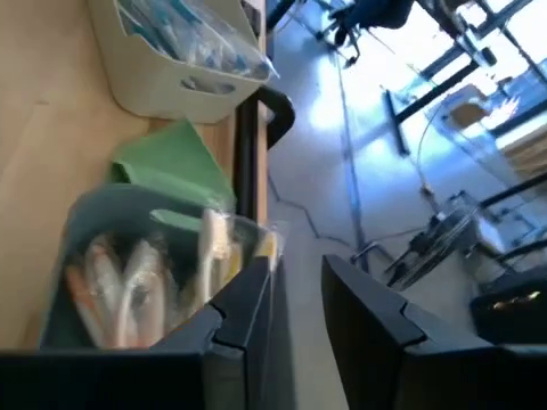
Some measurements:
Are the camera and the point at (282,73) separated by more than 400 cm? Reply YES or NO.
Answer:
NO
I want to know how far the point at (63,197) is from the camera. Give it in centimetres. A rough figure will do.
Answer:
Approximately 27 cm.
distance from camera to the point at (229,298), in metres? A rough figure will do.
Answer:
Depth: 0.07 m.
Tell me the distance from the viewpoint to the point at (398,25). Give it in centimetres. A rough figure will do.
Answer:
The point at (398,25) sits about 284 cm away.
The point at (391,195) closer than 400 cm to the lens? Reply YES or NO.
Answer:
YES
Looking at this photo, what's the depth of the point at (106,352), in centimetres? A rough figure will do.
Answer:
Roughly 3 cm from the viewpoint.
